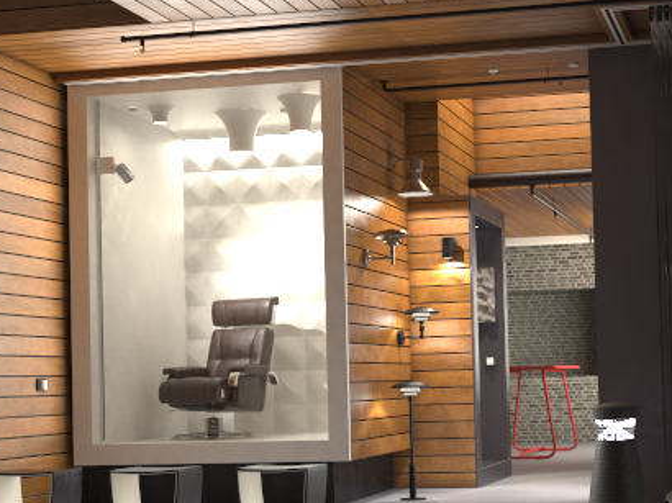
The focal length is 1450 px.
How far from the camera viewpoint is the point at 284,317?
11.8 m

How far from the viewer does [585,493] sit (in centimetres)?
1028

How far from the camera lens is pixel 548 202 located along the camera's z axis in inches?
540

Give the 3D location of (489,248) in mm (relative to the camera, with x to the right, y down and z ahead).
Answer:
(1340, -30, 12671)

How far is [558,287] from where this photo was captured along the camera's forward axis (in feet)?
62.4

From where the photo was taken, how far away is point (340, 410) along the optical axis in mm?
9824

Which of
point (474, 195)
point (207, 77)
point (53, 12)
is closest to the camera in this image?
point (53, 12)

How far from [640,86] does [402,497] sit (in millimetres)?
3448

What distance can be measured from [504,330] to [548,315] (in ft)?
24.7

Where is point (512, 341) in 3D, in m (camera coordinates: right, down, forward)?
(2.45, 1.25, 20.08)

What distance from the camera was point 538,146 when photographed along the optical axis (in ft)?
41.8

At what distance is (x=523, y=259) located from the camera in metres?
19.2

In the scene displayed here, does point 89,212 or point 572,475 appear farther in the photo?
point 572,475

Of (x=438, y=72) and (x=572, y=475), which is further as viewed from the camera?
(x=572, y=475)

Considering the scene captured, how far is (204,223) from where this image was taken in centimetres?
1205

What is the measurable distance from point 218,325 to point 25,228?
6.73ft

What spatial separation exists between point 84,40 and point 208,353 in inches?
117

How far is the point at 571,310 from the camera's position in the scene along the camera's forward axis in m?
19.9

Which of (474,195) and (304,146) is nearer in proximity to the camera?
(304,146)

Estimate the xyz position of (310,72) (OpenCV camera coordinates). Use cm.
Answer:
(-17, -122, 1008)

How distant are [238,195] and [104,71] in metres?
1.98

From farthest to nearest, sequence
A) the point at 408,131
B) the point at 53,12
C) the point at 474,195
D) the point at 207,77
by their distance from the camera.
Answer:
the point at 474,195
the point at 408,131
the point at 207,77
the point at 53,12

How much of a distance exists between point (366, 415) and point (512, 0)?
10.5ft
